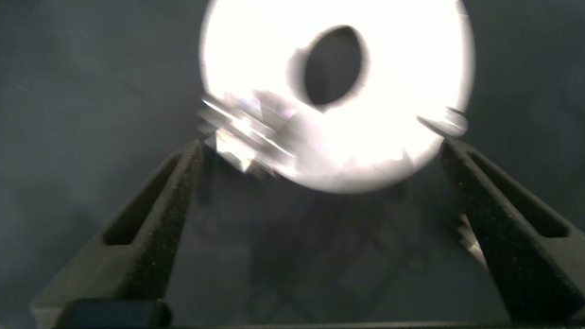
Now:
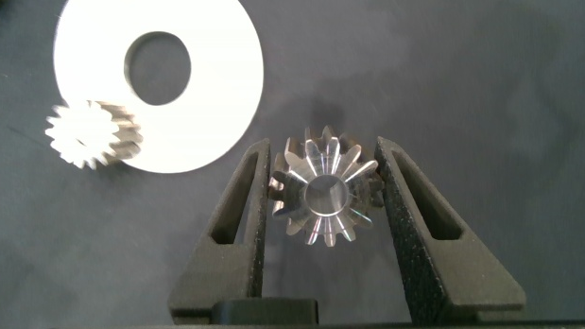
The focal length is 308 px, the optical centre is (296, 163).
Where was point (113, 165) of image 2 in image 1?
hidden
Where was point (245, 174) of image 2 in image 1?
on the gripper
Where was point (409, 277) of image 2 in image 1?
on the gripper
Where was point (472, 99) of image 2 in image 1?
out of view
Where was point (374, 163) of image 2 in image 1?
on the gripper
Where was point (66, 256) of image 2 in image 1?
hidden
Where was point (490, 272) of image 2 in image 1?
on the gripper
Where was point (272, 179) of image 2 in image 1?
on the gripper
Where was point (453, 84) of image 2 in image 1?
out of view
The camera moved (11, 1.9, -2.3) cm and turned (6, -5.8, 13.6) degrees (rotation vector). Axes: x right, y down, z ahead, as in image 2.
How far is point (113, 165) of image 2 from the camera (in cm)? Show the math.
Same point in image 1: hidden, so can't triangulate
Depth by eye ≈ 22.0 cm
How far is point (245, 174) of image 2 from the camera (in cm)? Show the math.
Same point in image 1: it moves with the camera, so can't triangulate
Depth by eye ≈ 10.1 cm
